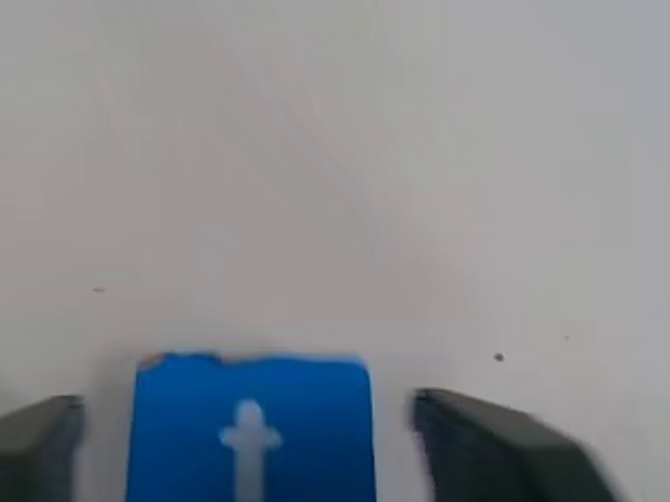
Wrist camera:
Determine whether pixel (371, 186) or pixel (111, 347) is closer to the camera. Answer: pixel (111, 347)
Which is further into the scene, pixel (534, 358) or pixel (203, 409)? Answer: pixel (534, 358)
Between pixel (296, 152) and pixel (111, 347), what's the distance (inches)? A rough figure will do. Answer: 2 inches
Please tell me the depth of pixel (296, 152) as seen from the camera. Answer in inches. A rough figure will do. Answer: 6 inches
camera to pixel (554, 371) distance pls
Answer in inches. A rough figure will do. Answer: 5 inches
